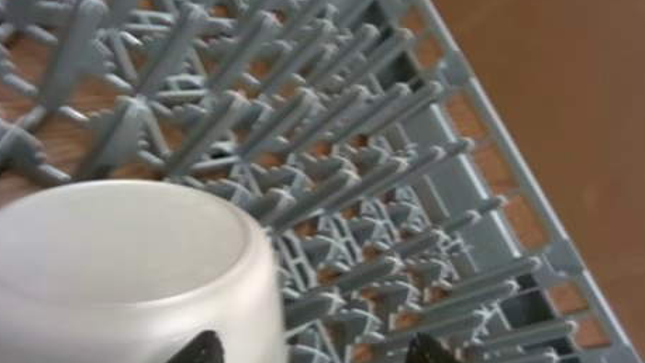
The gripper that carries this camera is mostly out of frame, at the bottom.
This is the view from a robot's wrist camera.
Operator: Robot, how far forward along the tool axis is the small white cup from your fingertips in centimeters? Number only.
Robot: 4.5
Operator: Is the small white cup left or right of the robot hand?
Robot: left
